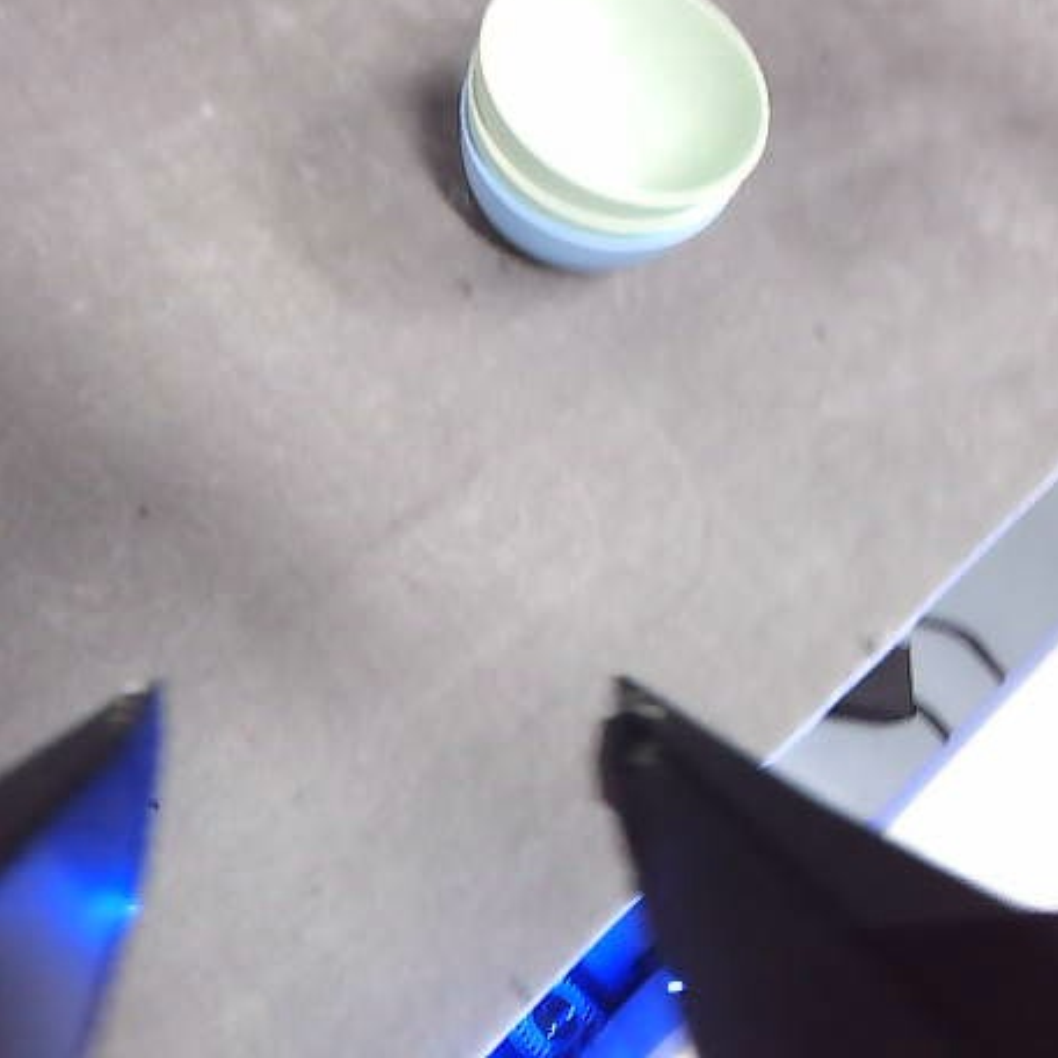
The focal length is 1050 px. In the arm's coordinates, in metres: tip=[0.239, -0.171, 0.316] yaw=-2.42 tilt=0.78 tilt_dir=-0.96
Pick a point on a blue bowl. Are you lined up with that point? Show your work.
Blue bowl: at (520, 207)
Spot straight below the gripper: (307, 887)
Gap right in the image ≈ 0.090 m
Gap up in the image ≈ 0.291 m
Image right, in the arm's axes = (cos(yaw), sin(yaw)) = (cos(-2.42), sin(-2.42)) = (-0.751, -0.661)
Image up, in the arm's axes = (-sin(yaw), cos(yaw)) = (0.661, -0.751)
Move = gap right × image right + gap up × image up = 0.090 × (-0.751, -0.661) + 0.291 × (0.661, -0.751) = (0.125, -0.278) m
Target = tip + move = (0.239, -0.171) + (0.125, -0.278) = (0.364, -0.449) m
Length of the move = √(0.125² + (-0.278)²) = 0.305 m
Lined up (within 0.02 m)? 0.305 ≥ 0.02, so no
